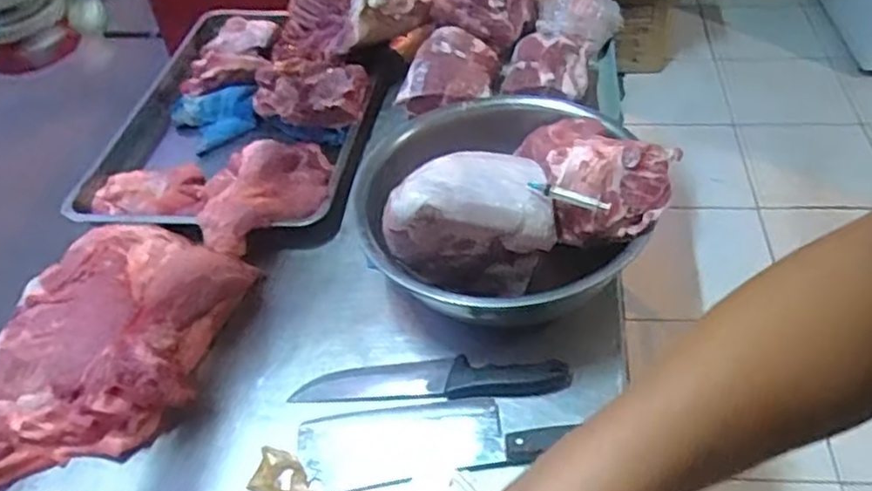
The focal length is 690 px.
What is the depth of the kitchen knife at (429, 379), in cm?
80.7
